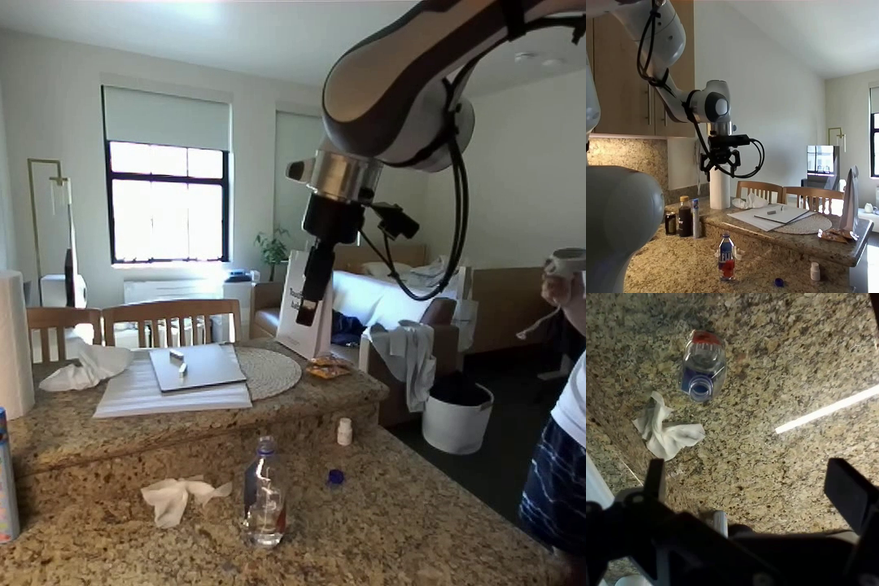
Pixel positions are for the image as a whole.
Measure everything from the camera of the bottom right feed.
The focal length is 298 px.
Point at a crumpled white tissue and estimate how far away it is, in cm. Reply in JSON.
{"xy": [668, 434], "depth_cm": 60.5}
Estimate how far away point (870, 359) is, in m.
0.52
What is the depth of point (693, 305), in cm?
48.8
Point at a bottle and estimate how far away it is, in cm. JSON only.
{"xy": [706, 362], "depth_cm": 43.7}
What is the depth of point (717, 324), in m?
0.50
